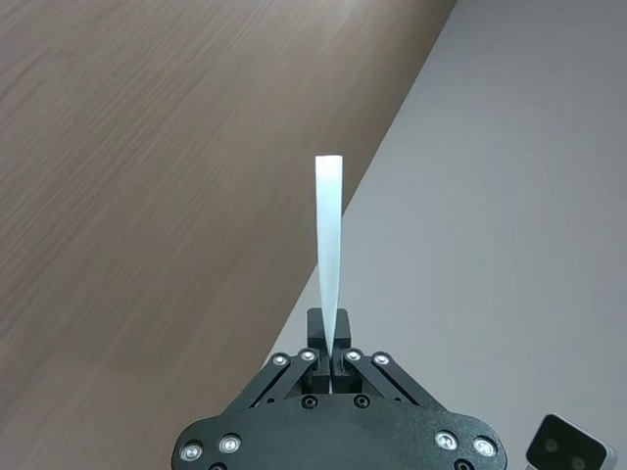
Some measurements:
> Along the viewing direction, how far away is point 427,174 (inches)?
Approximately 29.6 inches
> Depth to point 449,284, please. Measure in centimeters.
Approximately 68.2 centimeters
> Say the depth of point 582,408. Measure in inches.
Approximately 21.4 inches
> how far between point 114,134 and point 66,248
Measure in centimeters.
Approximately 10.0 centimeters
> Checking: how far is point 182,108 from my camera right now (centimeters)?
Approximately 36.5 centimeters
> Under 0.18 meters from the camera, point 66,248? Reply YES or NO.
NO
